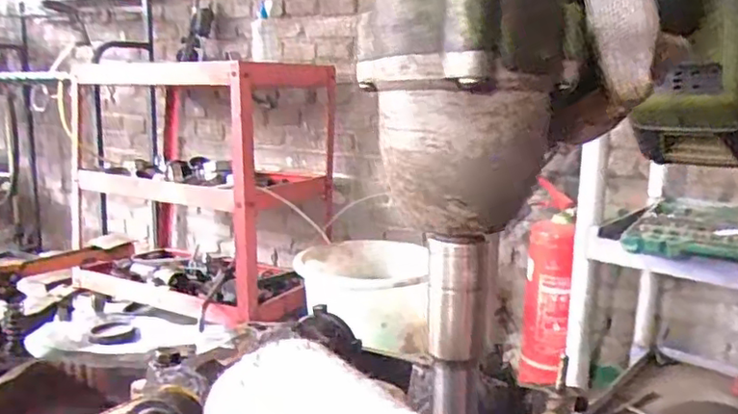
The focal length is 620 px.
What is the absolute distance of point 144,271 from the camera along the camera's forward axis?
6.336 feet

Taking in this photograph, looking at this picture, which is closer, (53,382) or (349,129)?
(53,382)

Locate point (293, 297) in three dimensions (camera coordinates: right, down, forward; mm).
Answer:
(-222, 267, 1816)

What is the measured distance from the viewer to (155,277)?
1.873 m

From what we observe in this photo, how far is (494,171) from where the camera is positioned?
0.186 m

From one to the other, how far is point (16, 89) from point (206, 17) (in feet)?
2.106

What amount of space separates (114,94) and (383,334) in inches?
54.93

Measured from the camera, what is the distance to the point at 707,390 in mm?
1295

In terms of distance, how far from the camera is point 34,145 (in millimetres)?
2286

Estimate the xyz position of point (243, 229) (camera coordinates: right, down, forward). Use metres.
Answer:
(-0.316, 0.057, 1.553)

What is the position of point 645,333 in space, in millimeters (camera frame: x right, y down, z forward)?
(671, 307, 1500)

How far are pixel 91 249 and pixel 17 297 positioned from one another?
21.7cm

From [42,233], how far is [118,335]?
3.408ft

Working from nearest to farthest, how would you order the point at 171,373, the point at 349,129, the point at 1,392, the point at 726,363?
1. the point at 171,373
2. the point at 1,392
3. the point at 726,363
4. the point at 349,129

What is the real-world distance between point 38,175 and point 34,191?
0.216 ft

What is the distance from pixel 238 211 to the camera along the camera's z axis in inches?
61.44

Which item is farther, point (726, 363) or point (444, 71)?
point (726, 363)

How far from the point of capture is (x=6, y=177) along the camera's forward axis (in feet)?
7.890

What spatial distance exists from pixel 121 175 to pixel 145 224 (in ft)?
1.869

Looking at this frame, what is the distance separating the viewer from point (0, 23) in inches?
86.63

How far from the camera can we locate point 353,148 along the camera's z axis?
2005 mm

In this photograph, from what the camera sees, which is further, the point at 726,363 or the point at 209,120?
the point at 209,120

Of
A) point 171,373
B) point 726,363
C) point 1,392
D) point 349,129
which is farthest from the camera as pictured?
point 349,129
